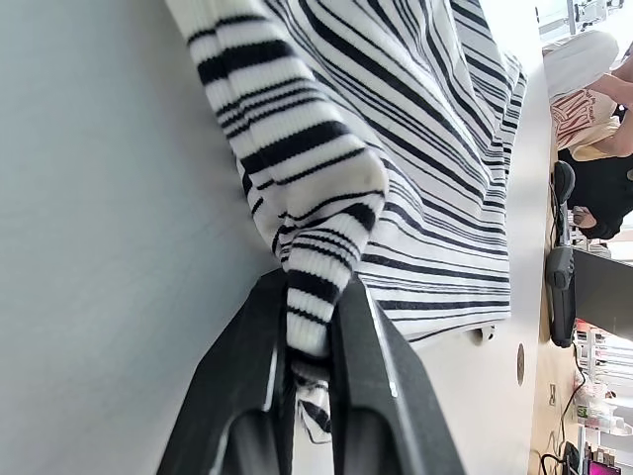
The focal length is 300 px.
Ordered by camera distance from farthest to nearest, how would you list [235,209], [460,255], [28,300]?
[460,255] → [235,209] → [28,300]

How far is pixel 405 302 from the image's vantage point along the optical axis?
0.14 m

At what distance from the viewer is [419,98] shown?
0.13 m

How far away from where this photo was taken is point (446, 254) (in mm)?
162

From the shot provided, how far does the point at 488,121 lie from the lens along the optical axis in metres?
0.21

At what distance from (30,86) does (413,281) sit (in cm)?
13.9

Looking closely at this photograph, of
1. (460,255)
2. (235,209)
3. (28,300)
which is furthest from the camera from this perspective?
(460,255)

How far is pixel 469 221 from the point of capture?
18.7cm

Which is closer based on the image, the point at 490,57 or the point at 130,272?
the point at 130,272

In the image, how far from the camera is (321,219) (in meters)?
0.07

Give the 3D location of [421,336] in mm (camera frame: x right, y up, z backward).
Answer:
(56, -42, -157)

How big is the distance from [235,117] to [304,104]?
16mm

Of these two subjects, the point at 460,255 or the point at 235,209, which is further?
the point at 460,255

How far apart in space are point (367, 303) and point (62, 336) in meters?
0.07

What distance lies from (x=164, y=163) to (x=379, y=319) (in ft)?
0.22

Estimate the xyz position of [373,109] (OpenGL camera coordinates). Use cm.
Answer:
(2.3, 5.6, -11.5)

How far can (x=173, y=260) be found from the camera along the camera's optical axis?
80 millimetres

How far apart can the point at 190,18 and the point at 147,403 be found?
3.55 inches

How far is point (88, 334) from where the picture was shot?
0.07 metres

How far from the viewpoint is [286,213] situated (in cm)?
7.7

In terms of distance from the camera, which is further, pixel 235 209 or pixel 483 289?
pixel 483 289

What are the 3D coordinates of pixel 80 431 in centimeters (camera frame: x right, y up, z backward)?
(-5.2, -3.9, -6.6)
